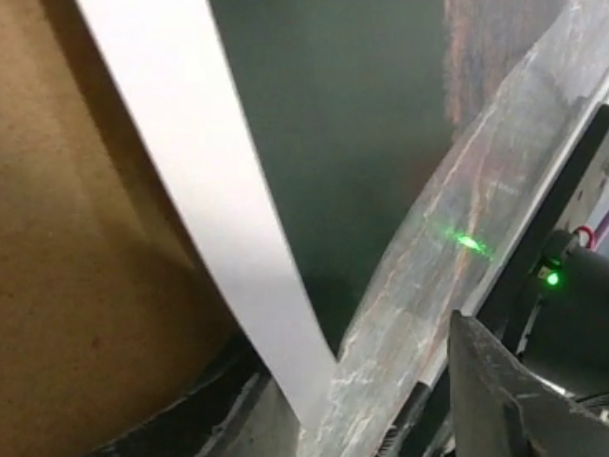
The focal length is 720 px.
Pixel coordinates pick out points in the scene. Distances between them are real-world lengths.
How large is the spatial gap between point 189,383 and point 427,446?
0.169m

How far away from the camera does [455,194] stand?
20.7cm

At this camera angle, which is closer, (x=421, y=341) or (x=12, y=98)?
(x=12, y=98)

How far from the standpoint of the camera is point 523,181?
0.878 feet

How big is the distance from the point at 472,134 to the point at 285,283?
0.284 ft

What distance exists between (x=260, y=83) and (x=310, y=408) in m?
0.096

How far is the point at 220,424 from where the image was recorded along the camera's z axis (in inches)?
3.56

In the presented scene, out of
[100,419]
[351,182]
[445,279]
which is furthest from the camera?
[445,279]

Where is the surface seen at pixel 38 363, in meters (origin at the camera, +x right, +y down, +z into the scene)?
(-0.032, 0.017, 0.091)

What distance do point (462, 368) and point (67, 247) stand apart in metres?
0.066

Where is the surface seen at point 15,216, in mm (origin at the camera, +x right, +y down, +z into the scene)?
(-30, -1, 80)

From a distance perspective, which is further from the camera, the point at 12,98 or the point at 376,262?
the point at 376,262

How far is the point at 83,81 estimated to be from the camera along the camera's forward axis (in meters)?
0.079

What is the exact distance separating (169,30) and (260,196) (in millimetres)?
37

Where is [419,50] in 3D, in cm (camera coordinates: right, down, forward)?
(2.3, -3.6, 14.3)

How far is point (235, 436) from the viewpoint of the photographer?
86mm

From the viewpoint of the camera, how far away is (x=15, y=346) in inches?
3.43

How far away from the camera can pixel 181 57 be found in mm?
88

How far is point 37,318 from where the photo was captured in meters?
0.088

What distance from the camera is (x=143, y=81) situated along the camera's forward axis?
84 mm

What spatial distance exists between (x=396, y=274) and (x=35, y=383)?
0.381ft

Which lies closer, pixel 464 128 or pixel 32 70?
pixel 32 70

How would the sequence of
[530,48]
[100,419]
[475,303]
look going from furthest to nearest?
[475,303] → [530,48] → [100,419]
